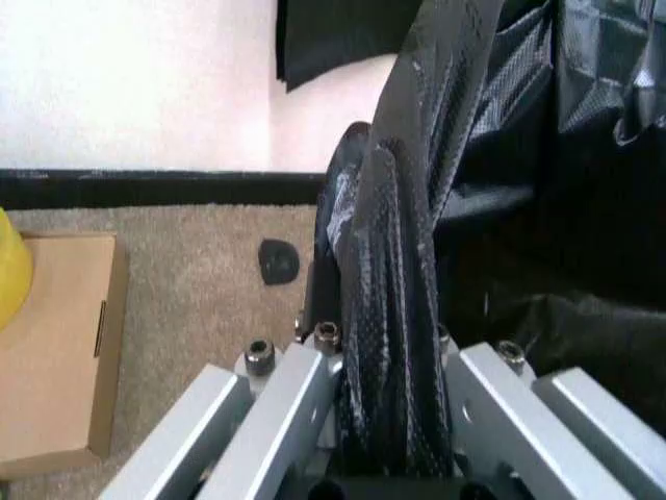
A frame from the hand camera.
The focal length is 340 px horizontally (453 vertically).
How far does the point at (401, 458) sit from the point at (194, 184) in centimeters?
47.0 centimetres
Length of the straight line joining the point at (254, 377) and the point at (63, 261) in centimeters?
39.7 centimetres
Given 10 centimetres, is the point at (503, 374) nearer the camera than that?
yes
